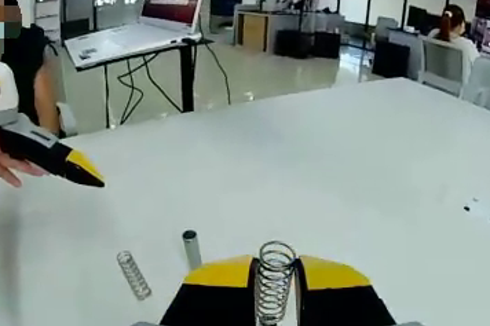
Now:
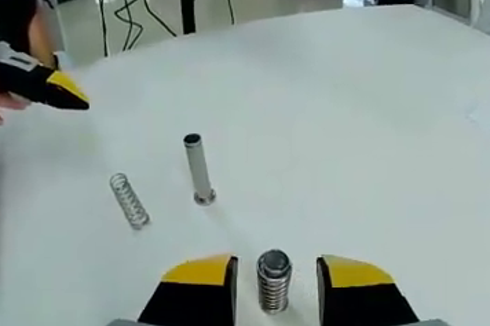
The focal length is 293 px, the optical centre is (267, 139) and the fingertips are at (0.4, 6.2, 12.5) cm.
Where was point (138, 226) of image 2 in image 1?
[141, 296]
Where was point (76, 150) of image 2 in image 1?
[87, 220]
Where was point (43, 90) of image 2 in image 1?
[62, 166]
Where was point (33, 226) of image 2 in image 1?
[48, 283]
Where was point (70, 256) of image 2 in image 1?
[83, 314]
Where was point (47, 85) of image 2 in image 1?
[66, 163]
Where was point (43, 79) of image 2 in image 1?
[62, 157]
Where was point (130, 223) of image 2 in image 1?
[135, 294]
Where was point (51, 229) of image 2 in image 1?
[65, 289]
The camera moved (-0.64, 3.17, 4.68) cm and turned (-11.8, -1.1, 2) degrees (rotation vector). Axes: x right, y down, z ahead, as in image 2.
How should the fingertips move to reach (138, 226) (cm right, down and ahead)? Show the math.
Same point in image 1: (141, 296)
Lens distortion: too large to triangulate
Depth: about 19.8 cm
Right of the camera: about -9.7 cm
Down from the camera: about 6.5 cm
From the fingertips = (right, down, depth) - fingertips = (-9.7, 6.5, 19.8) - (0.4, 6.2, 12.5) = (-10.1, 0.3, 7.3) cm
Between the fingers? no
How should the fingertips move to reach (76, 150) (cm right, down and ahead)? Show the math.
Same point in image 1: (87, 220)
Lens distortion: too large to triangulate
Depth: about 26.4 cm
Right of the camera: about -20.4 cm
Down from the camera: about 1.2 cm
From the fingertips = (right, down, depth) - fingertips = (-20.4, 1.2, 26.4) - (0.4, 6.2, 12.5) = (-20.8, -5.0, 13.9) cm
Between the fingers? no
